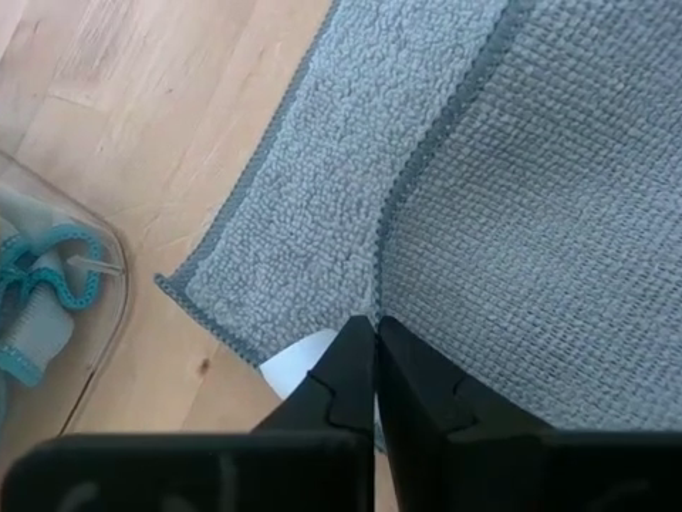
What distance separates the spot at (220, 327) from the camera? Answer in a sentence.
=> In camera coordinates, the spot at (220, 327) has a depth of 5.2 in.
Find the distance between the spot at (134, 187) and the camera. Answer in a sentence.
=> Seen from the camera, the spot at (134, 187) lies at a depth of 6.4 in.
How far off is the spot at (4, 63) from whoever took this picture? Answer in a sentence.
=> Looking through the camera, the spot at (4, 63) is about 8.6 in away.
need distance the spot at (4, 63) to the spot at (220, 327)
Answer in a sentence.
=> As the crow flies, the spot at (4, 63) to the spot at (220, 327) is 7.5 in.
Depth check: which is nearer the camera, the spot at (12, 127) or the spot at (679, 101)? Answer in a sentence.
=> In the comparison between the spot at (12, 127) and the spot at (679, 101), the closer to the camera is the spot at (679, 101).
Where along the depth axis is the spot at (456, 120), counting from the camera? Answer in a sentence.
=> The spot at (456, 120) appears at a camera distance of 4.4 in.
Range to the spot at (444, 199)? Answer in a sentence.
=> In camera coordinates, the spot at (444, 199) has a depth of 4.5 in.
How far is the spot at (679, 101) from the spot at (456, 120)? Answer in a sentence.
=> In the real scene, the spot at (679, 101) and the spot at (456, 120) are separated by 1.8 in, point to point.
